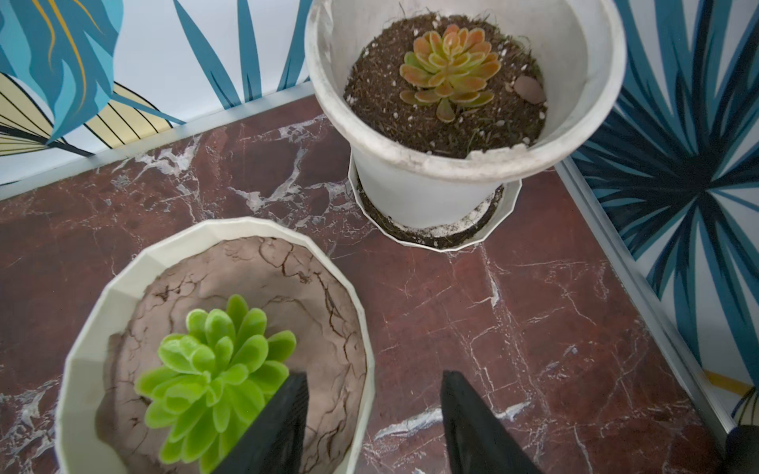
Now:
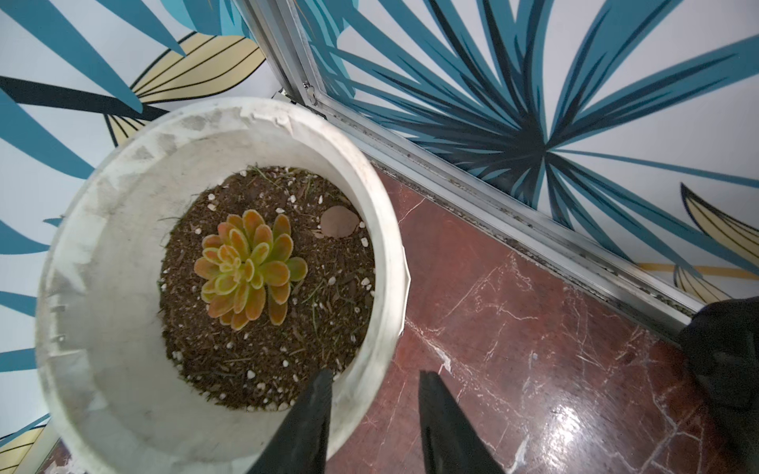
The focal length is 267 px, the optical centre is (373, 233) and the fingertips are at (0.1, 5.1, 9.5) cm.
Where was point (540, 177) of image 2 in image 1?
[672, 222]
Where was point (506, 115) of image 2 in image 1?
[692, 133]
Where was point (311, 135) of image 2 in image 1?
out of view
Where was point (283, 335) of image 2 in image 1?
[438, 134]
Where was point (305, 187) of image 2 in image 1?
[516, 52]
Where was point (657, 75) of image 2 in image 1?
out of view
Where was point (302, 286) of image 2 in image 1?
[473, 113]
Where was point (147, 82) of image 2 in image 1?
out of view
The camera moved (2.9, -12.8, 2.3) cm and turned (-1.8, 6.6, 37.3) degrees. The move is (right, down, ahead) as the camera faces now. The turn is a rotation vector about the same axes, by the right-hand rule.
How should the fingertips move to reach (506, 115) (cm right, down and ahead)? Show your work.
Match in image 1: (692, 133)
Lens distortion: small
Without the rotation = (692, 133) rotated by (1.8, -6.6, -37.3) degrees = (521, -17)
Parallax in y = -17 - 115 = -132 px
Pixels from centre = -17 - 233 = -250 px
Depth = (focal length · move down - pixels from centre · move ahead) / parallax = (267 · (-12.8) - (-250) · 2.3) / (-132) = (-3417.6 - (-575)) / (-132) = -2842.6 / (-132) = 21.5 cm
Right of the camera ≈ 10.7 cm
Down from the camera ≈ -8.9 cm
Offset = (right, down, depth) - fingertips = (10.7, -8.9, 21.5) - (0.1, 5.1, 9.5) = (10.6, -14.0, 12.0) cm
Between the fingers? no
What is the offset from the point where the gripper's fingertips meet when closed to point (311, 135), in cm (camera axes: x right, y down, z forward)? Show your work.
Match in image 1: out of view, so can't triangulate
Estimated depth ≈ 13.0 cm
Right of the camera ≈ -3.0 cm
Down from the camera ≈ -4.4 cm
Offset = (right, down, depth) - fingertips = (-3.0, -4.4, 13.0) - (0.1, 5.1, 9.5) = (-3.1, -9.5, 3.5) cm
Between the fingers? no
